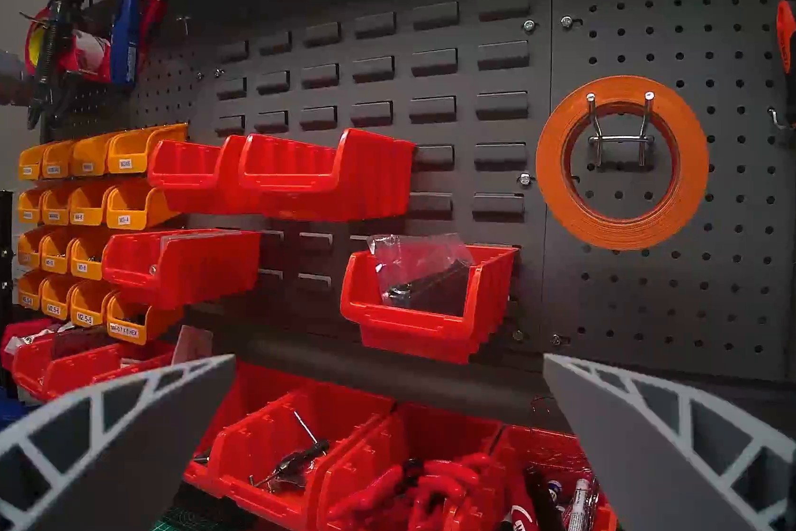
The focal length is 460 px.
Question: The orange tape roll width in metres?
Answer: Best guess: 0.111 metres.

